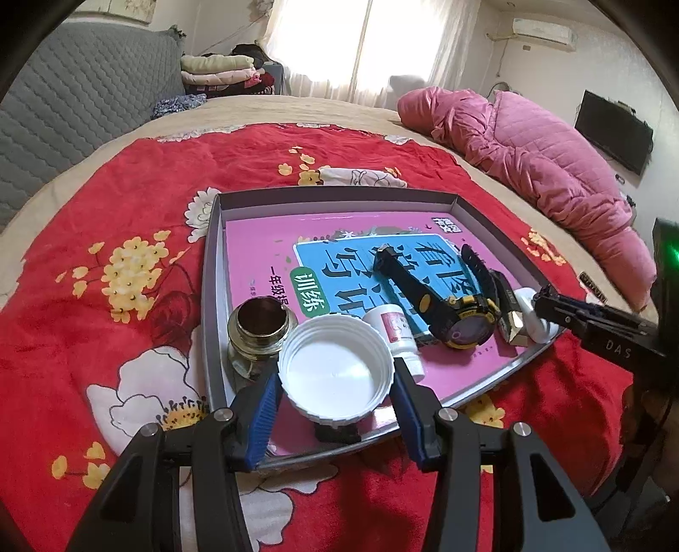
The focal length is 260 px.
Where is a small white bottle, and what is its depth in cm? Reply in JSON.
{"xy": [387, 319], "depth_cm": 14.6}
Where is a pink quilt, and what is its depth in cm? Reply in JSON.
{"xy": [514, 140], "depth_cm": 63.3}
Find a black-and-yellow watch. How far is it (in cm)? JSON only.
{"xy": [463, 322], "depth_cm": 14.8}
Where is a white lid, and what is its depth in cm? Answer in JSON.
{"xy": [335, 364], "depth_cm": 11.3}
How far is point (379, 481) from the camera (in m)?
0.112
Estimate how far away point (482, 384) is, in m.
0.119
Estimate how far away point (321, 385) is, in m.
0.106
